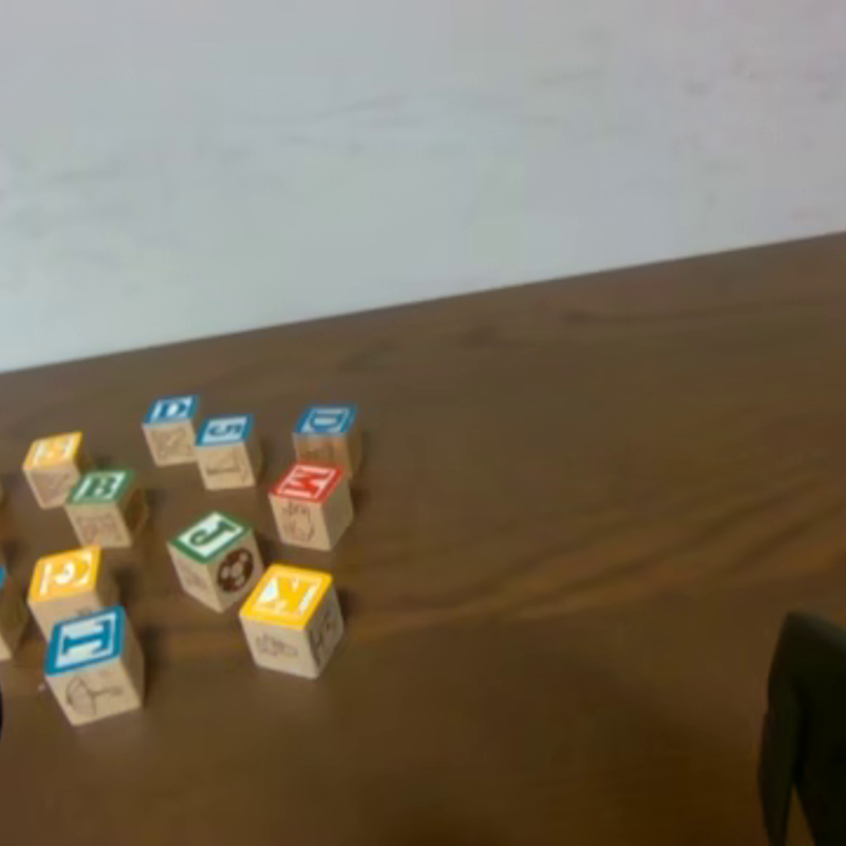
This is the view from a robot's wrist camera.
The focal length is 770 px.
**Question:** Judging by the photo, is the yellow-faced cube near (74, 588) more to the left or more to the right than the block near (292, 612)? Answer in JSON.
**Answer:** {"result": "left"}

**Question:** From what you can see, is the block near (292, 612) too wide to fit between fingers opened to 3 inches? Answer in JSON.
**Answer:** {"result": false}

